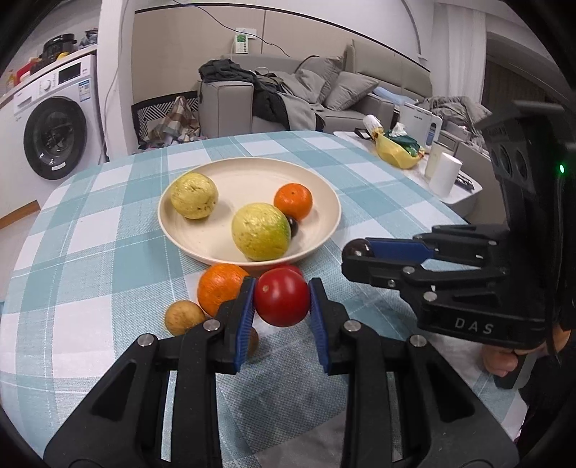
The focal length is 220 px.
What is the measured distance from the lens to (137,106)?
1185 millimetres

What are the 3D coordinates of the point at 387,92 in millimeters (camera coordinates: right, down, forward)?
(1037, -1301, 1699)

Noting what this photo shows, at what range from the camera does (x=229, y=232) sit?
22.0 cm

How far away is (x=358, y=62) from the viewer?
66.92 inches

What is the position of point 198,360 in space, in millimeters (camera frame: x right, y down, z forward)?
(-27, 44, 59)

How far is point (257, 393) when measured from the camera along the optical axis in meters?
0.11

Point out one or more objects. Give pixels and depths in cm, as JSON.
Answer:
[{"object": "small brown fruit", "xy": [184, 317], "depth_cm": 12.3}, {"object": "red tomato", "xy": [282, 297], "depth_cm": 10.2}]

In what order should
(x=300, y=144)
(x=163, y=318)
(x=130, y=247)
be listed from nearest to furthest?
(x=163, y=318) → (x=130, y=247) → (x=300, y=144)

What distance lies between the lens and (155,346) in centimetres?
6.3

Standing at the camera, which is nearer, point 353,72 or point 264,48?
point 264,48

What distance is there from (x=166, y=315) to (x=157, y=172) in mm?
273

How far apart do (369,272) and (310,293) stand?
0.05m

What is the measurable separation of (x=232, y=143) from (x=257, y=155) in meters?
0.09

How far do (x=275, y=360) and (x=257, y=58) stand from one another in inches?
73.50

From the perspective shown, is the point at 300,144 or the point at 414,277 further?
the point at 300,144

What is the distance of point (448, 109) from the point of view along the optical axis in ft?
4.87

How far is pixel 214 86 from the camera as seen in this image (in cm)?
88.9

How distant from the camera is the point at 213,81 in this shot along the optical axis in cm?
94.9
